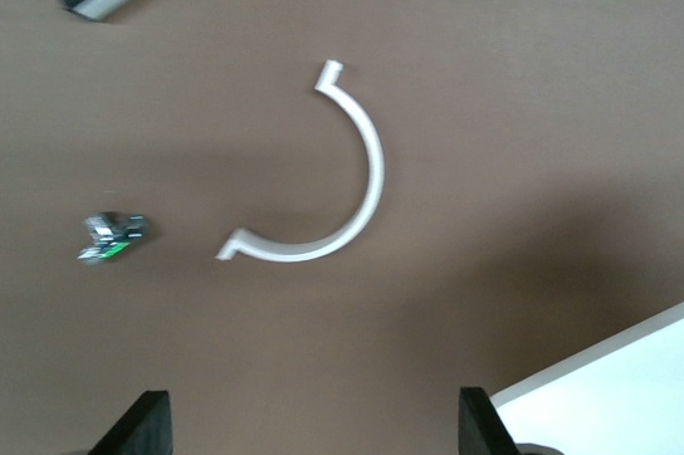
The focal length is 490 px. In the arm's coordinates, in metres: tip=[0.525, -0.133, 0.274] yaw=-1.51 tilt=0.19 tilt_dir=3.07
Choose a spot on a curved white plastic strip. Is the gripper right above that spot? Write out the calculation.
Curved white plastic strip: at (245, 241)
Where the gripper would land: (344, 200)
Error right in the picture ≈ -0.087 m
Error up in the picture ≈ -0.033 m
Picture right, in the arm's axes = (cos(yaw), sin(yaw)) = (cos(-1.51), sin(-1.51)) = (0.061, -0.998)
Picture up, in the arm's axes = (-sin(yaw), cos(yaw)) = (0.998, 0.061)
Move = error right * picture right + error up * picture up = -0.087 * (0.061, -0.998) + (-0.033) * (0.998, 0.061) = (-0.038, 0.085) m
Target = tip + move = (0.525, -0.133) + (-0.038, 0.085) = (0.487, -0.048) m
Length of the move = sqrt((-0.038)^2 + 0.085^2) = 0.093 m
Lined up (within 0.02 m)? 0.093 >= 0.02, so no
